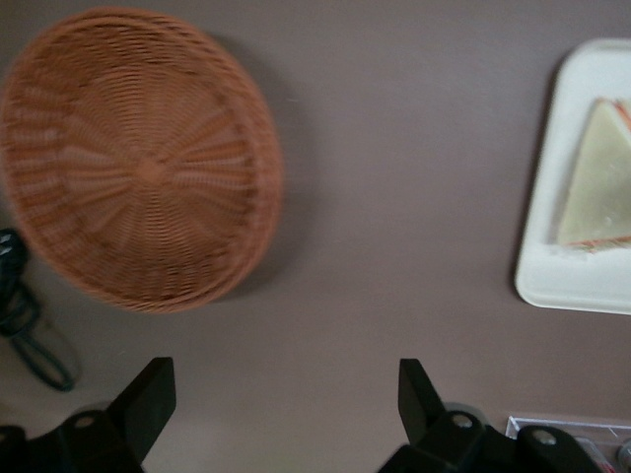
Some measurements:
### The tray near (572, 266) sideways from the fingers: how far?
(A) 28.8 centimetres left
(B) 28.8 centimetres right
(B) 28.8 centimetres right

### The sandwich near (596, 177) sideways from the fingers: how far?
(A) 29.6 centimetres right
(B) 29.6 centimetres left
(A) 29.6 centimetres right

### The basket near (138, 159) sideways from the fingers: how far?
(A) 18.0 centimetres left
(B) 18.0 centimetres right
(A) 18.0 centimetres left

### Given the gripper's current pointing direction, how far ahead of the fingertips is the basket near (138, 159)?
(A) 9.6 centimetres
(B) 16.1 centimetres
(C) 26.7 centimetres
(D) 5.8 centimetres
(C) 26.7 centimetres

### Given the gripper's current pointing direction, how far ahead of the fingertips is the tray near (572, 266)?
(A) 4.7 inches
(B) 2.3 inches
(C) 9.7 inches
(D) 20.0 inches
(C) 9.7 inches

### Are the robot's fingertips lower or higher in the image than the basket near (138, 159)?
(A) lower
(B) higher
(A) lower

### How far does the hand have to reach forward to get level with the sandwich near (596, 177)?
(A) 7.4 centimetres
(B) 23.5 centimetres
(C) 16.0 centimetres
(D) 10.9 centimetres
(B) 23.5 centimetres

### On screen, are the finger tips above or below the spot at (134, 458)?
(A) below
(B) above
(B) above

